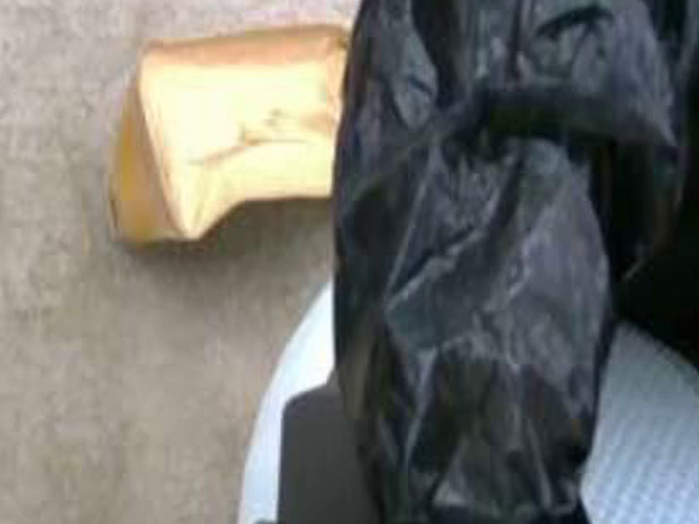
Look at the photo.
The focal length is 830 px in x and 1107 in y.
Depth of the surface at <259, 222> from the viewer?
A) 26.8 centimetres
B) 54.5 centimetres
B
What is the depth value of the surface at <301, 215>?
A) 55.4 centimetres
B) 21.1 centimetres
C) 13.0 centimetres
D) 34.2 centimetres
A
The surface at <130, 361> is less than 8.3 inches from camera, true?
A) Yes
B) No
B
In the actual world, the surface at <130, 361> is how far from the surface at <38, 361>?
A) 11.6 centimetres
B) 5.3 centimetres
B
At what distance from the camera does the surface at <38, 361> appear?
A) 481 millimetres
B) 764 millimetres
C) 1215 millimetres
A
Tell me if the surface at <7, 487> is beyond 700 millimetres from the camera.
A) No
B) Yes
A
